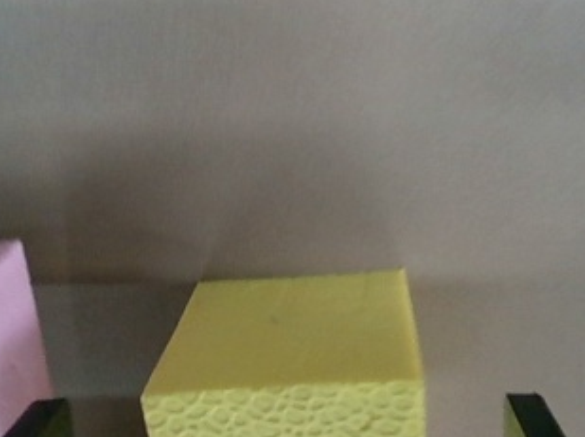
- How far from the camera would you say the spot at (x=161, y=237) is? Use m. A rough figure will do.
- Looks like 0.22 m.
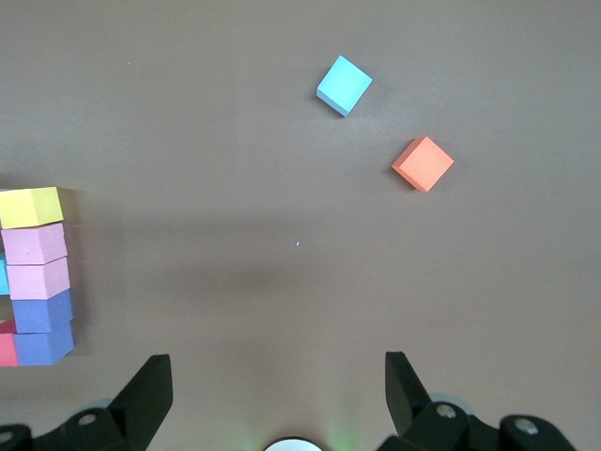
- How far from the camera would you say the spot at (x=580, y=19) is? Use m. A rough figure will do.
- Looks like 0.57 m.
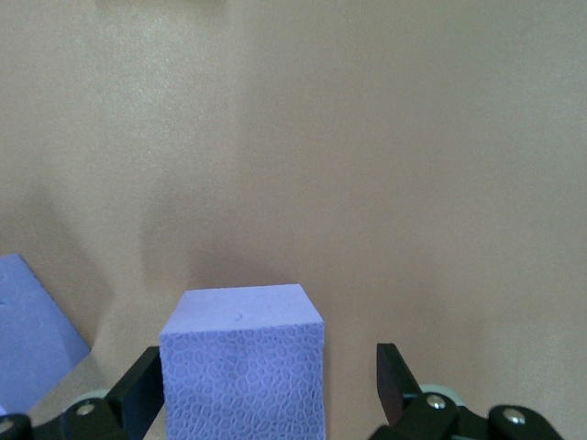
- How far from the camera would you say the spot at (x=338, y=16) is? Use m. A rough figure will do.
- Looks like 0.18 m.
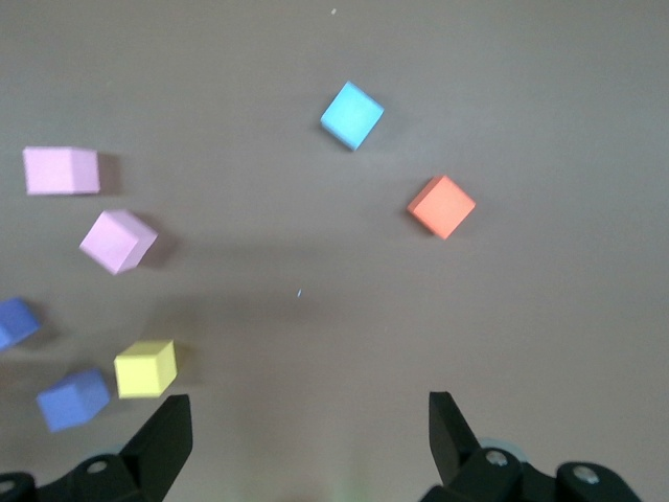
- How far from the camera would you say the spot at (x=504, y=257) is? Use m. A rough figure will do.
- Looks like 0.61 m.
